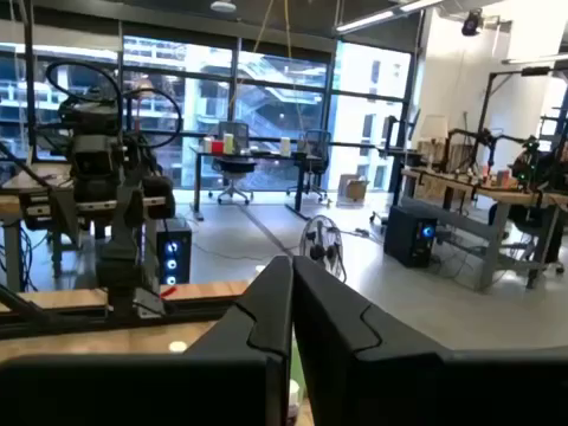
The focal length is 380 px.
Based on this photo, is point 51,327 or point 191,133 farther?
point 191,133

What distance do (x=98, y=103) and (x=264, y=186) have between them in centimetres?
457.2

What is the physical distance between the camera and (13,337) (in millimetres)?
676

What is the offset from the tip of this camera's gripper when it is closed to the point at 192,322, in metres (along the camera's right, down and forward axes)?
(-0.199, 0.213, 0.695)

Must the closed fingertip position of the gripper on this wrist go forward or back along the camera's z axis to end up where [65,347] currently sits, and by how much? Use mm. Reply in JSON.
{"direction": "forward", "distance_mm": 563}

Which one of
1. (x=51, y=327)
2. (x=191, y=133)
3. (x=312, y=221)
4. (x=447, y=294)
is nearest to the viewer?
(x=51, y=327)

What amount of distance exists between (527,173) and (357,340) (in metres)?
3.839

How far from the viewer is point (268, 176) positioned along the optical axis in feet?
16.626

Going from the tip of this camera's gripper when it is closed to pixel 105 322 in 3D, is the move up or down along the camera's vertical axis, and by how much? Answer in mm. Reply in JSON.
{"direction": "down", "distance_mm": 197}

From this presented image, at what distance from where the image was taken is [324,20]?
4.787 metres

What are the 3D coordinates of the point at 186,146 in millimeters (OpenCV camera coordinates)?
(-1183, -807, 4593)

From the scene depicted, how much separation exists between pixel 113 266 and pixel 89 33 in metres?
4.303

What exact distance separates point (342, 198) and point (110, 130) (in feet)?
16.520

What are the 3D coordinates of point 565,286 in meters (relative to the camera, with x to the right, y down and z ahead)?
(2.461, 0.649, 3.494)

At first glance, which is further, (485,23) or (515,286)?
(485,23)

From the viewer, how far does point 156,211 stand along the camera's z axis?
1.740ft

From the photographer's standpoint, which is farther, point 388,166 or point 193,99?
point 388,166

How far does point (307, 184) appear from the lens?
17.143ft

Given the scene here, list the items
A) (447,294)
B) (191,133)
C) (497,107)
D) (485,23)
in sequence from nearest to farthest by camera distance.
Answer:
(447,294)
(497,107)
(191,133)
(485,23)

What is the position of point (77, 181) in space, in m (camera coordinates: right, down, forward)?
(-0.267, -0.040, 0.481)

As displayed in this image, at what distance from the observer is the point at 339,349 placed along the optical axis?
68 mm

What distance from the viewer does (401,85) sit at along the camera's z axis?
529.7cm

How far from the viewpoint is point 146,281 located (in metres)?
0.802

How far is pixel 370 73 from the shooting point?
5.155m

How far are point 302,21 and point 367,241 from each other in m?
2.790

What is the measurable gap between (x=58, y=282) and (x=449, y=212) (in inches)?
123.20

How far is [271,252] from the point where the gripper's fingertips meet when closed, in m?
3.350
